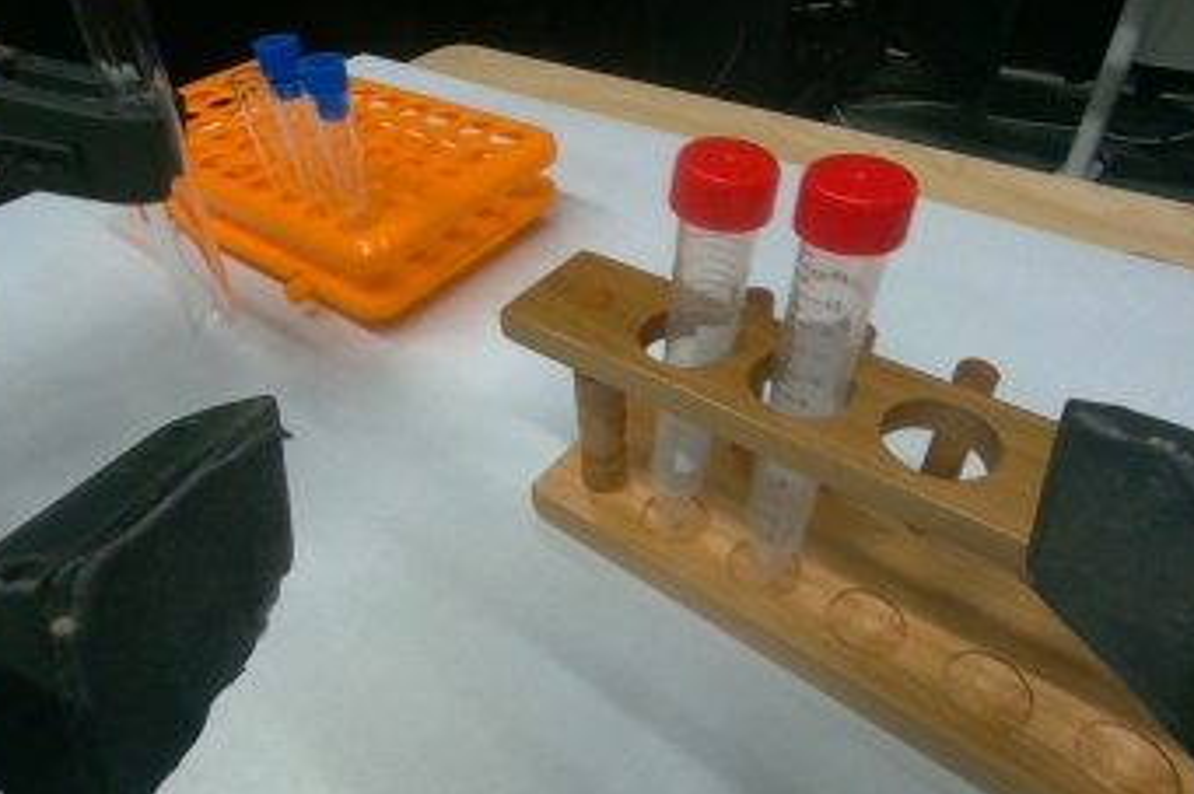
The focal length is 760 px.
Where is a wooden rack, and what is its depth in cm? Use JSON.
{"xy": [905, 617], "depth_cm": 19.9}
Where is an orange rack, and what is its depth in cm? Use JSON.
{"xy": [460, 159], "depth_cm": 35.1}
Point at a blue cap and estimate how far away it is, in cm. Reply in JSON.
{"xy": [320, 68], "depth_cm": 26.6}
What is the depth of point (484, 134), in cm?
36.5
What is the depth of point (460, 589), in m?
0.23
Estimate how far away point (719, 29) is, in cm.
148.7
